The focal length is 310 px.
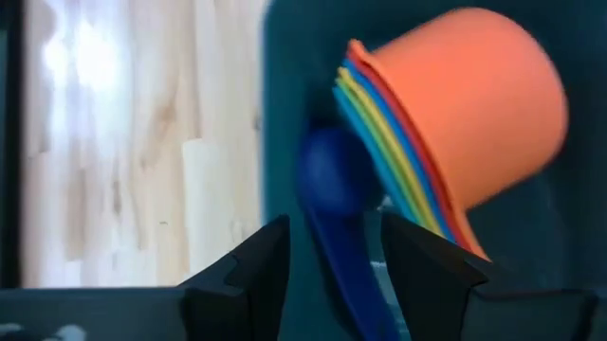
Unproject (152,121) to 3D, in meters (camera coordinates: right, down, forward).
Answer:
(-0.144, -0.048, 0.286)

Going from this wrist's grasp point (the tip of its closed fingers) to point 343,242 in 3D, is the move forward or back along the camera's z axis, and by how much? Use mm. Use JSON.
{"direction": "forward", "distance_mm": 62}

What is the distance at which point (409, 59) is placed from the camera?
123 millimetres

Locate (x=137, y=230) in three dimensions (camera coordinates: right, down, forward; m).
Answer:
(-0.153, 0.052, 0.276)

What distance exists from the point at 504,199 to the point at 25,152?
0.477m

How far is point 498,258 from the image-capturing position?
172 mm

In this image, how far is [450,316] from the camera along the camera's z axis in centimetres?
6.4

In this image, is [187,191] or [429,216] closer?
[429,216]

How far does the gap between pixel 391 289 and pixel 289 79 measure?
0.447 ft

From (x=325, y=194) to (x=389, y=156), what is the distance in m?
0.046

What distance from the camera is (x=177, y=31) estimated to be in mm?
288

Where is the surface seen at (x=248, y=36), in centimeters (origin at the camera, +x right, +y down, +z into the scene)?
(-4.9, -11.5, 25.7)

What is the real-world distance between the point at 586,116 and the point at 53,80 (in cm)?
48.9

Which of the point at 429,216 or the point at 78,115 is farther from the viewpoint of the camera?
the point at 78,115

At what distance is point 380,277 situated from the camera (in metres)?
0.186

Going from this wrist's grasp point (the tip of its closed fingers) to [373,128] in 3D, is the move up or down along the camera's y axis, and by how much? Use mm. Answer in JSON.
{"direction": "up", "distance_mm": 37}

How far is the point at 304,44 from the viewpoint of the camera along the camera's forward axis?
0.564 ft

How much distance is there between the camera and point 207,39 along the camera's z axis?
0.897ft

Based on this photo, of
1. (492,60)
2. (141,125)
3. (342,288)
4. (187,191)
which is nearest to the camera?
(492,60)

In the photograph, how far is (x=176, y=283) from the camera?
0.253 meters

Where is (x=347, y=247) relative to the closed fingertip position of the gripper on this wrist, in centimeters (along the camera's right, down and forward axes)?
(1.3, 2.3, 6.3)

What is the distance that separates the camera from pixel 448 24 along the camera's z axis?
12.9cm

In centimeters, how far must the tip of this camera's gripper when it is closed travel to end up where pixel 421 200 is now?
4.0

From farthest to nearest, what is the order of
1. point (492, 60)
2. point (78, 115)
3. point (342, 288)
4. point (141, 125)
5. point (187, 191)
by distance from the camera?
1. point (78, 115)
2. point (141, 125)
3. point (187, 191)
4. point (342, 288)
5. point (492, 60)

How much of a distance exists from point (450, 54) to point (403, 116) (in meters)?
0.031

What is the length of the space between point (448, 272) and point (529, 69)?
0.096 meters

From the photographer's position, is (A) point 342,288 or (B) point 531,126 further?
(A) point 342,288
